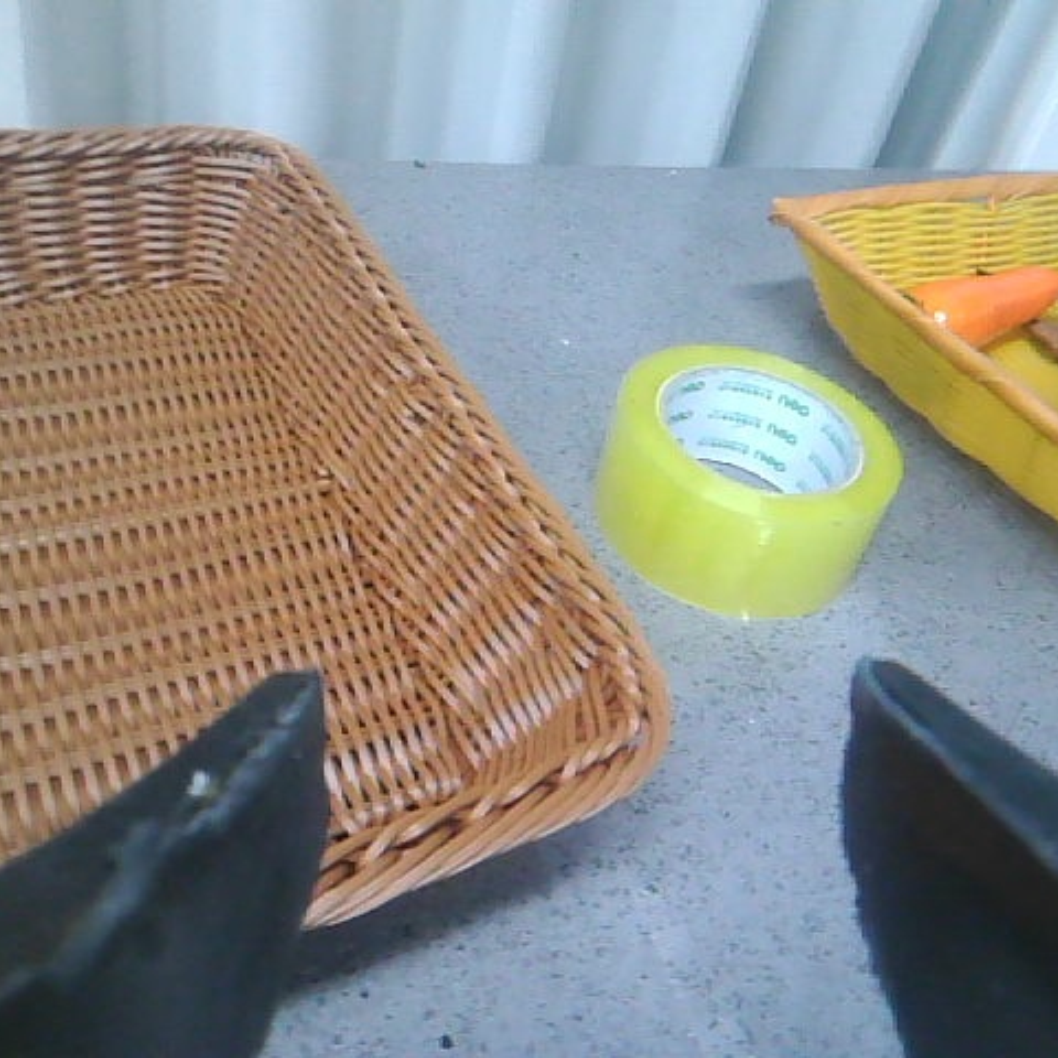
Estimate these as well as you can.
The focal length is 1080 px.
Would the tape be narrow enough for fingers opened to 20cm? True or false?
True.
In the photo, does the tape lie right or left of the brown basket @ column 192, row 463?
right
